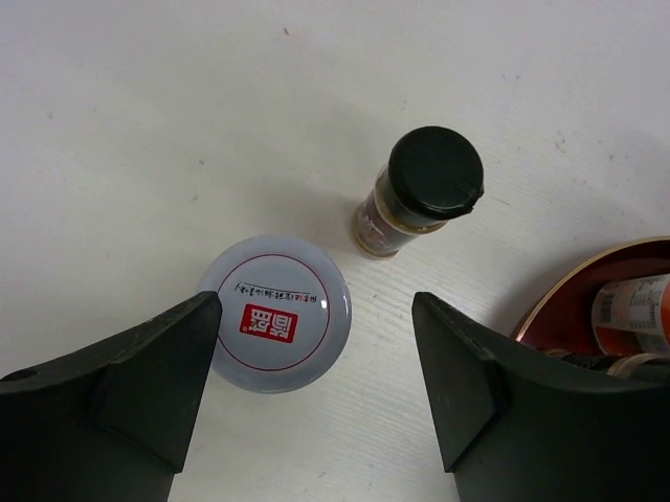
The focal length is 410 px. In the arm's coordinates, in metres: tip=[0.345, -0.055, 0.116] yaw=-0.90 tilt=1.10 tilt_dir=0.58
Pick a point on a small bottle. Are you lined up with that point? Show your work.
Small bottle: at (429, 185)
Where the gripper would land if lowered vertically: (311, 304)
Gap right in the image ≈ 0.047 m
Gap up in the image ≈ 0.047 m
Image right, in the arm's axes = (cos(yaw), sin(yaw)) = (cos(-0.90), sin(-0.90)) = (0.622, -0.783)
Image up, in the arm's axes = (-sin(yaw), cos(yaw)) = (0.783, 0.622)
Move = gap right · image right + gap up · image up = 0.047 · (0.622, -0.783) + 0.047 · (0.783, 0.622) = (0.066, -0.008) m
Target = tip + move = (0.345, -0.055) + (0.066, -0.008) = (0.411, -0.063) m
Length of the move = √(0.066² + (-0.008)²) = 0.066 m
Lined up (within 0.02 m)? 0.066 ≥ 0.02, so no
